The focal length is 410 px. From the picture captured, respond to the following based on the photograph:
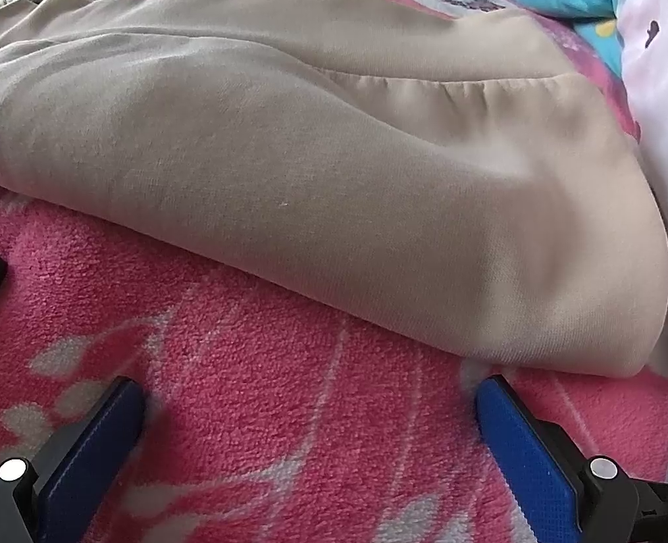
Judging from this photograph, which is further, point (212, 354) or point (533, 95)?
point (533, 95)

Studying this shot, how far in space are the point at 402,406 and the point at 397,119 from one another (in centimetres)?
10.5

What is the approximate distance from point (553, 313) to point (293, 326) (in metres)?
0.072

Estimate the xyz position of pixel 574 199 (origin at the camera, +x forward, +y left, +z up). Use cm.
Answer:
(12.1, -8.5, 2.5)

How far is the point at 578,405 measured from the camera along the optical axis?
0.099m

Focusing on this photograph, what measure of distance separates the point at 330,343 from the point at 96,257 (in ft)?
0.246

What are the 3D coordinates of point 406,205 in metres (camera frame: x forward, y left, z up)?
(0.102, -0.019, 0.017)

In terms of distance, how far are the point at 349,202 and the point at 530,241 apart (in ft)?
0.175

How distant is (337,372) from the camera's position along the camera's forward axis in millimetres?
103

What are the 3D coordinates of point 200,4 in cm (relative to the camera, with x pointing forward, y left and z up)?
(22.3, 9.0, 18.5)

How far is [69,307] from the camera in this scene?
3.86 inches

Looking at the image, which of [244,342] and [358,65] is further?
[358,65]

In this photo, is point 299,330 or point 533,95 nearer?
point 299,330

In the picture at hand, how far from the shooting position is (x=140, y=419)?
0.292 ft

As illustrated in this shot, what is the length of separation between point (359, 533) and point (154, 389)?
0.063 m

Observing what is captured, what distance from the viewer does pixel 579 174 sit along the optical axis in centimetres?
12.9

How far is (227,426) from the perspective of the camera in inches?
3.63

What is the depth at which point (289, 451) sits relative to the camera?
0.091 metres

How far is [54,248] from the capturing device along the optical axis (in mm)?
108

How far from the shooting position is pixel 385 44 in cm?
17.8

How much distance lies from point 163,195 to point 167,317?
3.4cm
